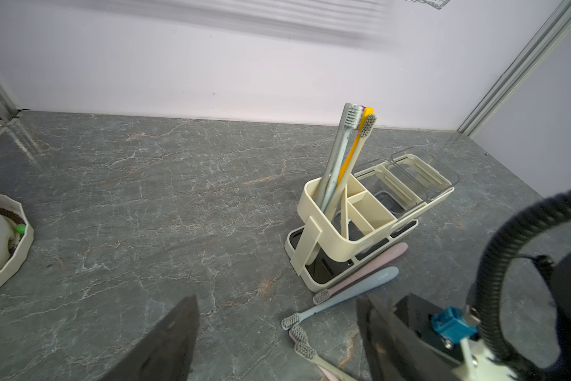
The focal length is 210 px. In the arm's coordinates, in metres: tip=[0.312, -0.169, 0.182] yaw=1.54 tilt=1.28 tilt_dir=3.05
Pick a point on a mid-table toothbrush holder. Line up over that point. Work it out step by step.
Mid-table toothbrush holder: pixel (326, 227)
Going straight down, the gripper lands at: (244, 373)
Offset right in the picture ≈ 0.062 m
Offset up in the picture ≈ 0.092 m
Picture right, in the arm's axes = (cos(yaw), sin(yaw)) = (cos(1.54), sin(1.54)) = (0.031, 1.000)
Picture up, in the arm's axes = (-sin(yaw), cos(yaw)) = (-1.000, 0.031)
Move = offset right × picture right + offset up × picture up = 0.062 × (0.031, 1.000) + 0.092 × (-1.000, 0.031) = (-0.090, 0.065) m
Target = tip + move = (0.312, -0.169) + (-0.090, 0.065) = (0.222, -0.104) m
Length of the move = √((-0.090)² + 0.065²) = 0.111 m
Lined up to begin with (within 0.02 m)? 0.111 ≥ 0.02, so no
